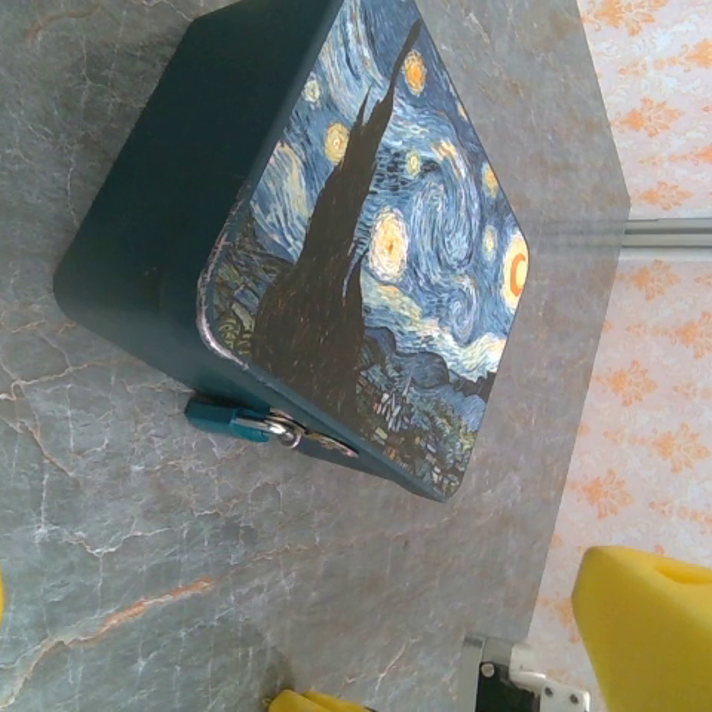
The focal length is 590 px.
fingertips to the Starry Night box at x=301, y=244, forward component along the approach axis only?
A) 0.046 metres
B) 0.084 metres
B)
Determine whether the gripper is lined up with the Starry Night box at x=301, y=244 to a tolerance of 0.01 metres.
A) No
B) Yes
A)
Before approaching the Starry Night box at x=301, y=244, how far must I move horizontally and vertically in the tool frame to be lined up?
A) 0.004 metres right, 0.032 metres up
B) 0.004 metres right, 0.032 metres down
A)
